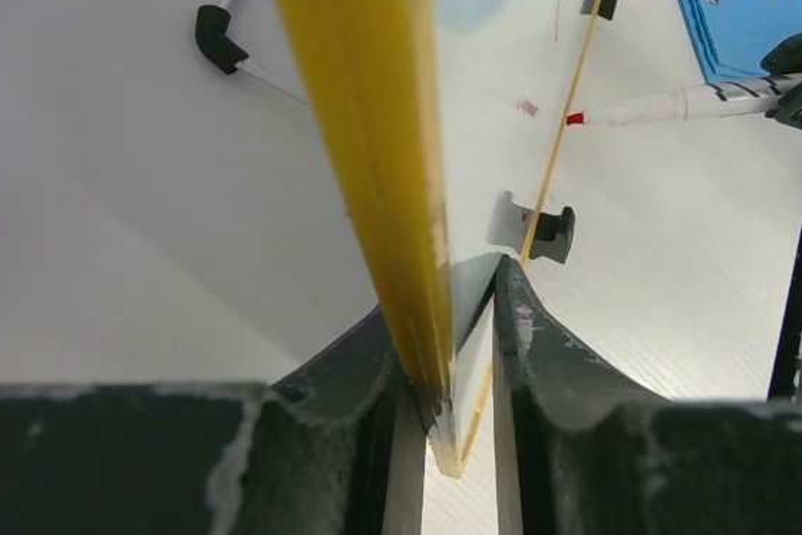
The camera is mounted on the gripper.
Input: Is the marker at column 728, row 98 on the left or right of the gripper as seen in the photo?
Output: Right.
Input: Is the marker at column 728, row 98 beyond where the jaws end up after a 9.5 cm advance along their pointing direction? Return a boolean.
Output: False
